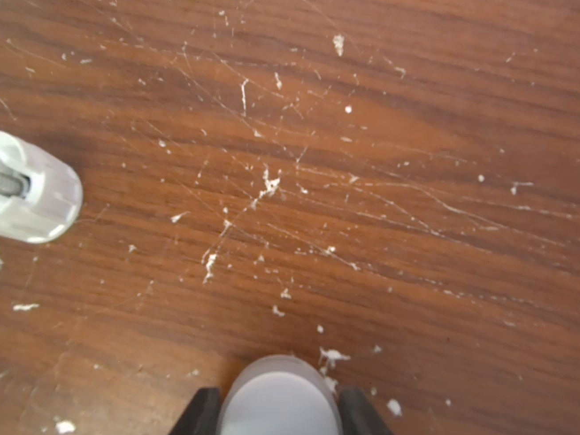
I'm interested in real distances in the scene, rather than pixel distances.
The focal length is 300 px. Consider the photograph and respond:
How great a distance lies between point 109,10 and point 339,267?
16.0cm

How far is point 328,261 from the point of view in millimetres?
118

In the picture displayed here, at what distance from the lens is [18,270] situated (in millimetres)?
109

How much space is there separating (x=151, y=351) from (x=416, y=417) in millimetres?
97

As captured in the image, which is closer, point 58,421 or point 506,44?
point 58,421

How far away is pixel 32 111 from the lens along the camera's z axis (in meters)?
0.13

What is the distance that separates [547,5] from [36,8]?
0.25 meters

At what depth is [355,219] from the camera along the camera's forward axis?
0.12 meters

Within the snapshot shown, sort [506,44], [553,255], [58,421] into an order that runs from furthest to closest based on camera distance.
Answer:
[506,44], [553,255], [58,421]

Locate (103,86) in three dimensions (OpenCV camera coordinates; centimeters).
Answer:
(-8.6, -5.6, 13.4)

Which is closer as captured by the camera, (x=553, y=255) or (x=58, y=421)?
(x=58, y=421)

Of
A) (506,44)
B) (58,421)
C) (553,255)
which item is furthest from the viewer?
(506,44)

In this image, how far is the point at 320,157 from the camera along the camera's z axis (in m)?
0.13

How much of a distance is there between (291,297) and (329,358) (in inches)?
0.96

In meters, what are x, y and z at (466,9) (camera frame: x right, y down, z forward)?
(0.083, -0.092, 0.156)

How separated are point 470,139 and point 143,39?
15.5 centimetres

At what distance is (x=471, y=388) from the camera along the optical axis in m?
0.11

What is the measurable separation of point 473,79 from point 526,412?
0.416ft

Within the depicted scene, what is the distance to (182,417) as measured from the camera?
72 mm

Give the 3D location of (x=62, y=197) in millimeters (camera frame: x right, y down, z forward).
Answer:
(-88, -7, 109)

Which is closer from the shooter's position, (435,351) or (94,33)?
(435,351)

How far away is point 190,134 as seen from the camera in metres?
0.13

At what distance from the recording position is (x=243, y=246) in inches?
4.62
